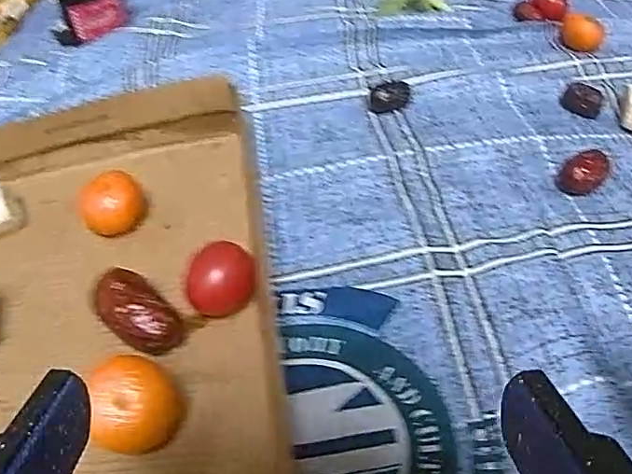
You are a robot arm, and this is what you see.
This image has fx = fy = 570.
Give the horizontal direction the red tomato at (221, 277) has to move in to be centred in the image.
right
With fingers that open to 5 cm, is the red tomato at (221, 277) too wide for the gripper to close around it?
nope
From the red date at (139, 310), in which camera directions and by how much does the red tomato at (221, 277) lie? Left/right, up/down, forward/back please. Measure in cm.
3.2 to the right / 1.3 up / 0.8 forward
